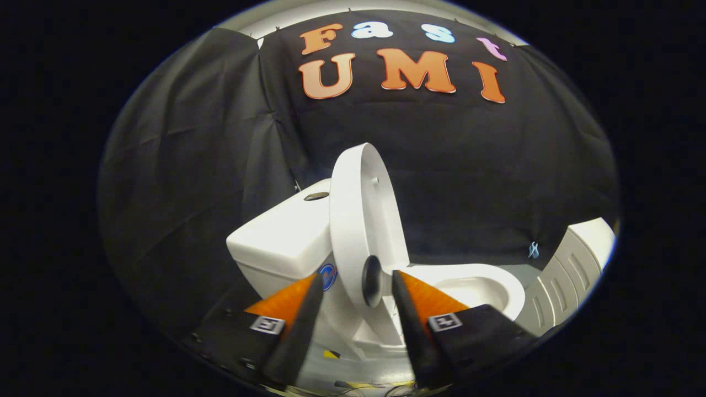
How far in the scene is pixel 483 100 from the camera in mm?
648

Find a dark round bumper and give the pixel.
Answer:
(372, 281)

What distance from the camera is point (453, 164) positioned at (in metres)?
0.869

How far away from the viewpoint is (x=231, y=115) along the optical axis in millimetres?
628

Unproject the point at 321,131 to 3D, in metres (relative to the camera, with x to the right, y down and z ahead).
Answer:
(-0.212, -0.493, 0.947)

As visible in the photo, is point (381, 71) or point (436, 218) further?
point (436, 218)

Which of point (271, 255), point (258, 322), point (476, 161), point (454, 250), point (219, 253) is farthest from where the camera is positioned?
point (454, 250)

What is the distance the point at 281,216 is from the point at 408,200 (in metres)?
0.857

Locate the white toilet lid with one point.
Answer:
[358, 209]

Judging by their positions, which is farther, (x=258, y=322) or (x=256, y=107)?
(x=256, y=107)

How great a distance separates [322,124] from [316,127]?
41 millimetres

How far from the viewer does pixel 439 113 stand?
75.6cm

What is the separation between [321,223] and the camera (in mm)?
250

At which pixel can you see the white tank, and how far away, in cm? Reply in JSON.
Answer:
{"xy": [276, 237], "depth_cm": 22.3}

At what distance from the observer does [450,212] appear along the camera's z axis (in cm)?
100.2

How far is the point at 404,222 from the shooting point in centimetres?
110.9

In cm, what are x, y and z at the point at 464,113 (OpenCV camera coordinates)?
(56.6, -56.4, 72.1)

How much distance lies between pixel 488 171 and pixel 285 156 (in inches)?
46.82

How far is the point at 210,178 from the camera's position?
24.36 inches

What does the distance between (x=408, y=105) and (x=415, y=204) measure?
0.653 m
